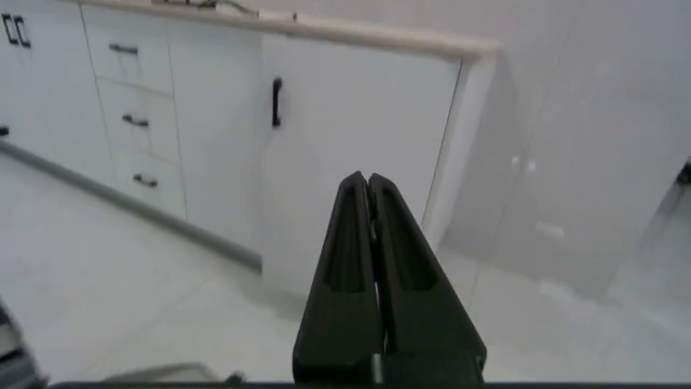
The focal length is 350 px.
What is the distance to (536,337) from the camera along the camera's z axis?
3.491 feet

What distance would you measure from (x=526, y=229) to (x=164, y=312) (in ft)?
4.14

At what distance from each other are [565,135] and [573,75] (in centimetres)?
19.0

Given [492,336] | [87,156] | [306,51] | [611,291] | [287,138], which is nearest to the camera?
[306,51]

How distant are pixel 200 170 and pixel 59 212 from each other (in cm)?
78.8

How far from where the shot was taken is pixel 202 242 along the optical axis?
4.344ft

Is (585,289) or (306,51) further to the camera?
(585,289)

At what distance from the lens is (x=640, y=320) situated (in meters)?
1.13

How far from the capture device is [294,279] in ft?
3.57

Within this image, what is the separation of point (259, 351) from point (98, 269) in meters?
0.66

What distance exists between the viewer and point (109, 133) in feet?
4.43

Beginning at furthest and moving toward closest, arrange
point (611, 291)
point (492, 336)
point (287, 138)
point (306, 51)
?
point (611, 291)
point (492, 336)
point (287, 138)
point (306, 51)

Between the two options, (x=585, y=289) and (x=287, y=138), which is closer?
(x=287, y=138)

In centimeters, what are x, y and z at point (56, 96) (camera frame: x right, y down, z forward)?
(-120.7, -41.8, 146.8)

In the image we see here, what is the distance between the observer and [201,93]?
101.5 cm

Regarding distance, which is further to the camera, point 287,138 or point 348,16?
point 348,16

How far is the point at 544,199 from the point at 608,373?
1.818 feet

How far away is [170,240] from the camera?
132.7cm

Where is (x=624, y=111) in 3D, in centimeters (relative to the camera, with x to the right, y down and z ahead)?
(84.8, -25.5, 105.7)

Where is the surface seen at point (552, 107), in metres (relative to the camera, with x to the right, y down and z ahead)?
(0.677, -0.288, 1.140)

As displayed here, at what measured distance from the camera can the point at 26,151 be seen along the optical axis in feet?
6.13

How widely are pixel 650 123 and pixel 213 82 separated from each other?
4.194 feet

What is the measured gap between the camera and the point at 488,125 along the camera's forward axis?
1.25 meters
